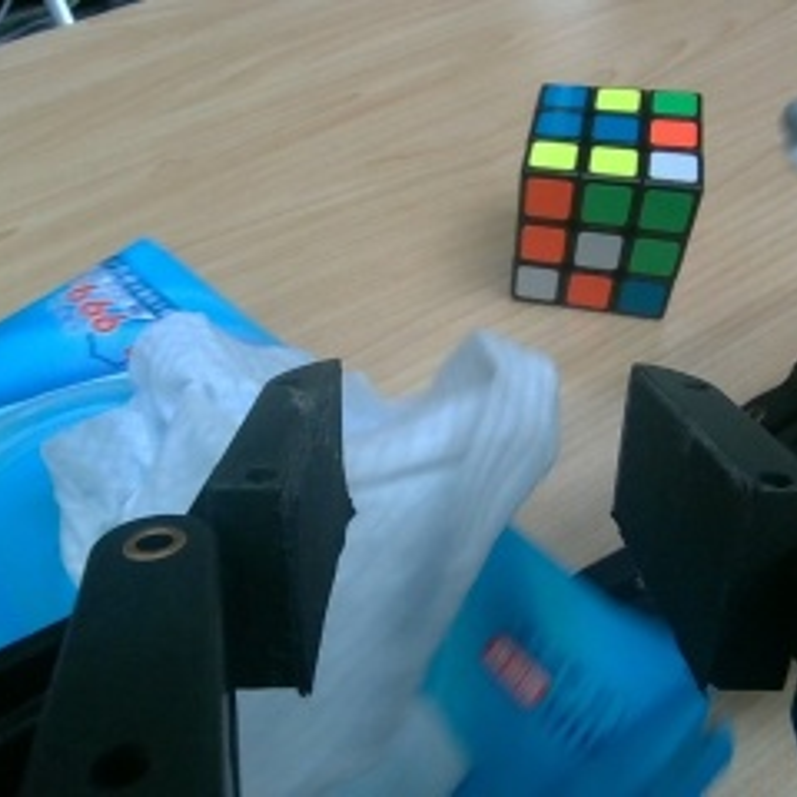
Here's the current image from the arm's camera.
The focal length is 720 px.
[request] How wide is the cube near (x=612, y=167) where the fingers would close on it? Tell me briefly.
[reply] The real-world width of the cube near (x=612, y=167) is close to 53 millimetres.
